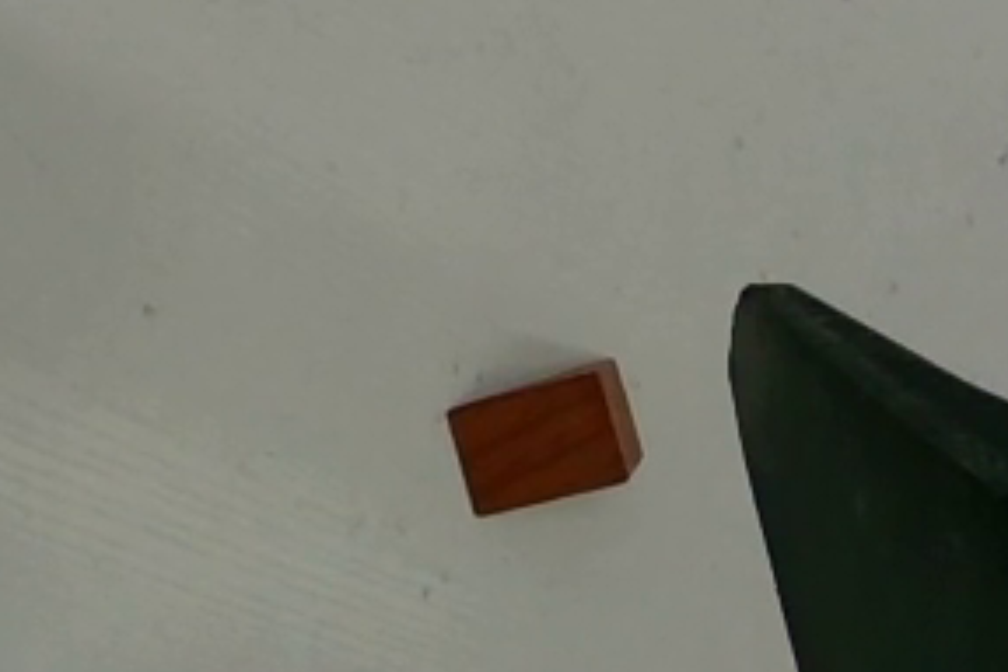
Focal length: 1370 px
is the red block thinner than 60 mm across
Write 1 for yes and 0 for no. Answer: 1
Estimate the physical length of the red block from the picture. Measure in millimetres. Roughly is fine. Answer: 48 mm
